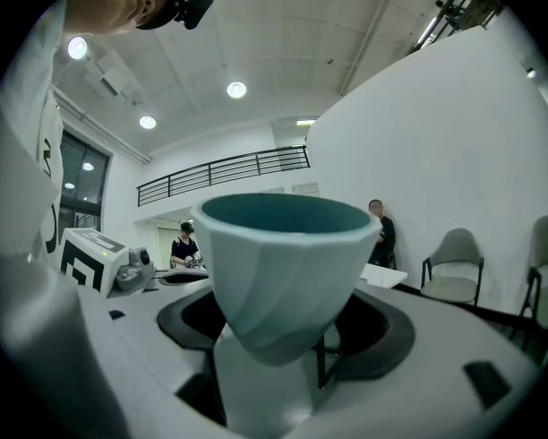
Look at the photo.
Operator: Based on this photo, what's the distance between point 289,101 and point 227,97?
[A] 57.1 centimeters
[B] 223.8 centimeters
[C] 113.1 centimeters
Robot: B
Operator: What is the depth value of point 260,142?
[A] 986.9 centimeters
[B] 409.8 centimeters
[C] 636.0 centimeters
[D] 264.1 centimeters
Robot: B
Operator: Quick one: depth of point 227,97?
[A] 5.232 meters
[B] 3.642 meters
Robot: B
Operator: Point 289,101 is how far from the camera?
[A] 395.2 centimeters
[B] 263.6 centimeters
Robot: A
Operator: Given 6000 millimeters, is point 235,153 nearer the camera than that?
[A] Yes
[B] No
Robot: A
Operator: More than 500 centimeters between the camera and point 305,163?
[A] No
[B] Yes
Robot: A
